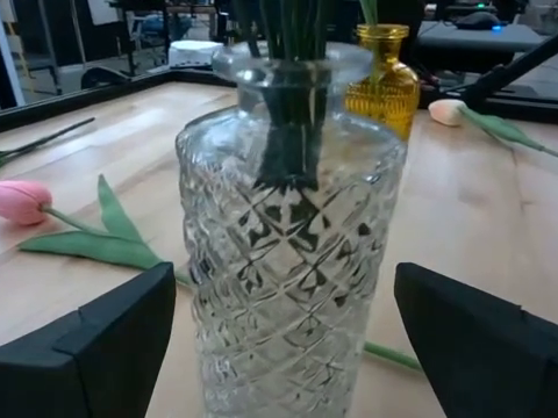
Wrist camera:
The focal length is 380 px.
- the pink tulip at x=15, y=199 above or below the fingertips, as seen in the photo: above
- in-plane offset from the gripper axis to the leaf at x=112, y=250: left 10 cm, down 5 cm
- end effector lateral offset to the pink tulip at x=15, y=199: left 17 cm
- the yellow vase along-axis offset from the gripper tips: 17 cm
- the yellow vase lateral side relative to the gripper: right
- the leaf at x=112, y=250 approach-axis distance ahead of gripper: 11 cm
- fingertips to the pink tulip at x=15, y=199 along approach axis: 15 cm
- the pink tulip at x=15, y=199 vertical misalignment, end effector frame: down 2 cm
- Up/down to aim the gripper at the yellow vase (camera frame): up
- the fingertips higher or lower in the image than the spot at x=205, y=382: higher
